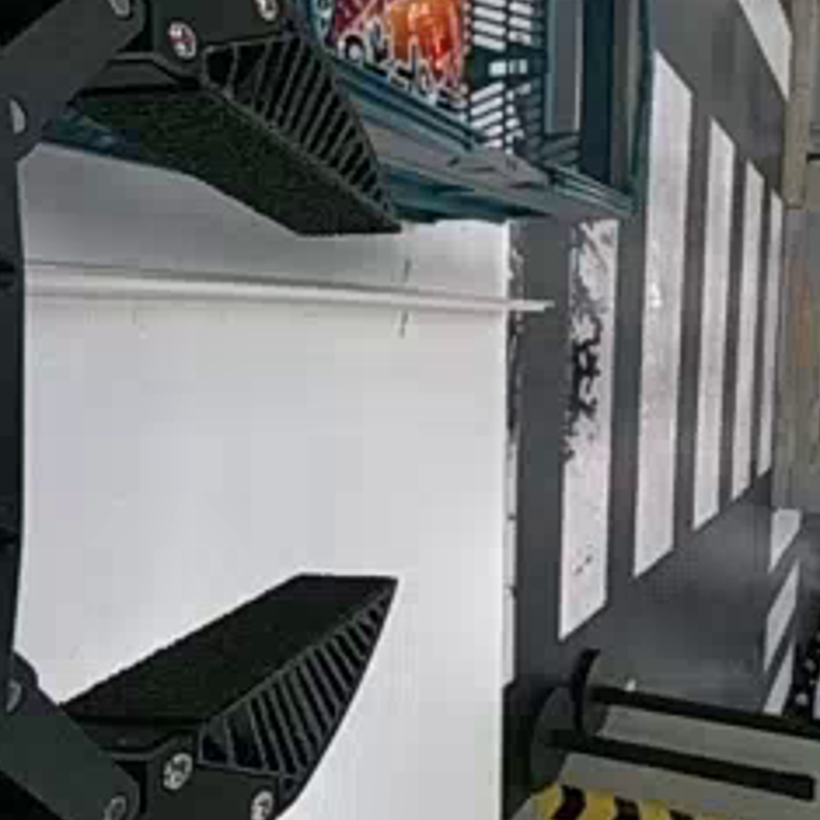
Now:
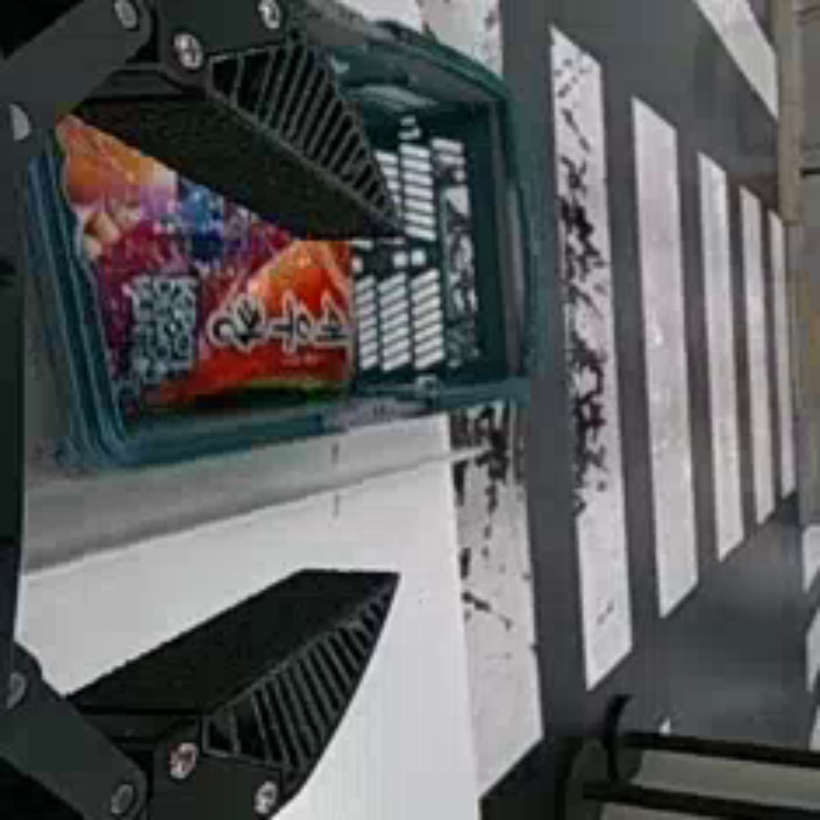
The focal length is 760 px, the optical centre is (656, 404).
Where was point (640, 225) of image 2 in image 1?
[650, 180]
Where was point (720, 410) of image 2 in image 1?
[708, 380]
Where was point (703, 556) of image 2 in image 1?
[679, 523]
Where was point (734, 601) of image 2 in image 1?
[704, 572]
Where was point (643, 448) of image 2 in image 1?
[633, 408]
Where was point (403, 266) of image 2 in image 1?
[501, 75]
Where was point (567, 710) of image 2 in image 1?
[539, 656]
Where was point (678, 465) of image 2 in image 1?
[664, 430]
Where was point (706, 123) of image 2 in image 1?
[722, 92]
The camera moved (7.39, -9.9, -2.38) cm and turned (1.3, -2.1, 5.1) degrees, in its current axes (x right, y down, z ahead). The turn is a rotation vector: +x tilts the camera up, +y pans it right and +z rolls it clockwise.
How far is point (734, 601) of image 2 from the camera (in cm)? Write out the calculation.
In image 1: (704, 572)
Lens distortion: small
With the camera's turn undone = (704, 572) rotated by (-1.3, 2.1, -5.1) degrees = (748, 585)
Disparity in y = 585 - 601 = -16 px
Pixels from centre = 585 - 404 = 181 px
Depth = (focal length * move down - pixels from centre * move ahead) / disparity = (760 * (-9.9) - 181 * (-2.38)) / (-16) = (-7524 - (-430.78)) / (-16) = -7093.22 / (-16) = 443.3 cm
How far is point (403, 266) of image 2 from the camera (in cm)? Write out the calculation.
In image 1: (501, 75)
Lens distortion: small
With the camera's turn undone = (501, 75) rotated by (-1.3, 2.1, -5.1) degrees = (504, 111)
Disparity in y = 111 - 266 = -155 px
Pixels from centre = 111 - 404 = -293 px
Depth = (focal length * move down - pixels from centre * move ahead) / disparity = (760 * (-9.9) - (-293) * (-2.38)) / (-155) = (-7524 - 697.34) / (-155) = -8221.34 / (-155) = 53.0 cm
